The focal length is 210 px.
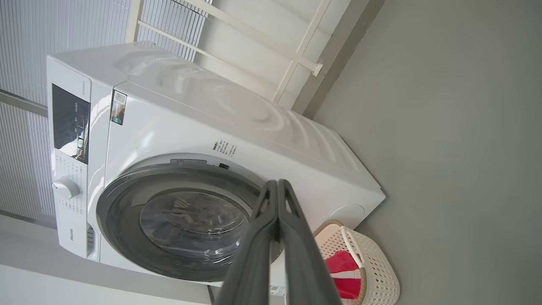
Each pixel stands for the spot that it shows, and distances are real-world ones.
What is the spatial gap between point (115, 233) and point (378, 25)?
4.439 feet

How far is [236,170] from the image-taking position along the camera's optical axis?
19.37 inches

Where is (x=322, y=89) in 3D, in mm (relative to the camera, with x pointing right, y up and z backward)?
(315, 466, -1225)

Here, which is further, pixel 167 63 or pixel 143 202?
pixel 167 63

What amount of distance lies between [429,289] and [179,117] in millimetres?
627

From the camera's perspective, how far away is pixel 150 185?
465 millimetres

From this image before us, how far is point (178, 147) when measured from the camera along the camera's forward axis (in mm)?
453

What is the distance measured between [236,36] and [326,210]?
1.200 metres

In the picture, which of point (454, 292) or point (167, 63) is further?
point (167, 63)

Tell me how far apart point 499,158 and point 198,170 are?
599 mm

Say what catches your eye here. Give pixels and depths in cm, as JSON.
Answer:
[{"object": "machine", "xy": [254, 118], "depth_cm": 59.5}, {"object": "control panel", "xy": [70, 122], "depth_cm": 40.9}, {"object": "door", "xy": [122, 220], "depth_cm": 51.9}, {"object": "basket", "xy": [381, 275], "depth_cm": 45.5}, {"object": "dial", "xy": [65, 187], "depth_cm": 47.8}]

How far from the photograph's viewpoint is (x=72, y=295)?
5.186 feet

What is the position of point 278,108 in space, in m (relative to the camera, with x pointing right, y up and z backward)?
(0.037, 0.237, -0.823)

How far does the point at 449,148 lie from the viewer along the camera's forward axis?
48.5 cm

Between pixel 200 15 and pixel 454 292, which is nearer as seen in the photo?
pixel 454 292

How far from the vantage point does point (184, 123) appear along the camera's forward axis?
426mm

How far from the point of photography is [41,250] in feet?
5.476

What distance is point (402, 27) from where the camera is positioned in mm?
811
